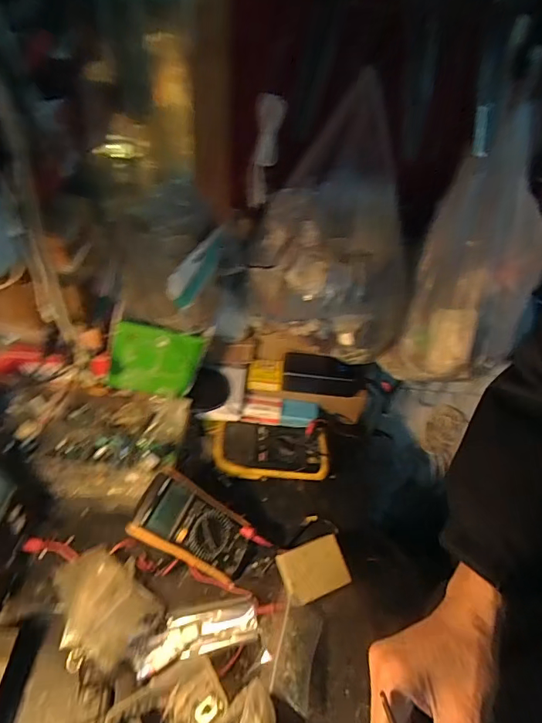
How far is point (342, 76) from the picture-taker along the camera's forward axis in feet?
1.63

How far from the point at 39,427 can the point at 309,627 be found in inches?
18.52

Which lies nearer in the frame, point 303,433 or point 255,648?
point 255,648

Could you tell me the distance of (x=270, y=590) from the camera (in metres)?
0.61

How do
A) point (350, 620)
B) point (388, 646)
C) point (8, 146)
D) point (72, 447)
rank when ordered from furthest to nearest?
point (72, 447) → point (350, 620) → point (8, 146) → point (388, 646)

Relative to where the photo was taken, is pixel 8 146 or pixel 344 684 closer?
pixel 8 146

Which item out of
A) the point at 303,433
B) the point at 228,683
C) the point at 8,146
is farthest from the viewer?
the point at 303,433

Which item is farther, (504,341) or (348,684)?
(504,341)

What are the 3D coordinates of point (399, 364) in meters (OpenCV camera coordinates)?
(0.190, 0.004, 0.654)

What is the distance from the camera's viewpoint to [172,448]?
2.123ft

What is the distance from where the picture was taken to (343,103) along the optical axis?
0.53 m

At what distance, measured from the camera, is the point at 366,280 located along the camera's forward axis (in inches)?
22.13

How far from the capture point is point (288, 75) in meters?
0.49

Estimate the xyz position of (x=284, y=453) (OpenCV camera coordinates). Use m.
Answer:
(0.022, 0.152, 0.728)

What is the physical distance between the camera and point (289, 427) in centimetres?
77.6

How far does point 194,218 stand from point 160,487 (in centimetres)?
38.8

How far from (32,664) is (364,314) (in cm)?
59.4

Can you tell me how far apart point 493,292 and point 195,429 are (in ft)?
1.63

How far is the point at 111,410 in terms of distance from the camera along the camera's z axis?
2.304 ft

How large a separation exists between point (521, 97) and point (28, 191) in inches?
22.15

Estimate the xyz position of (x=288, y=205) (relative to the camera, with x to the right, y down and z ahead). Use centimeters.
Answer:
(2.2, -19.3, 54.9)

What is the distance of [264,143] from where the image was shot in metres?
0.55

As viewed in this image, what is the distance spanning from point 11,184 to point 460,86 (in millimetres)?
488
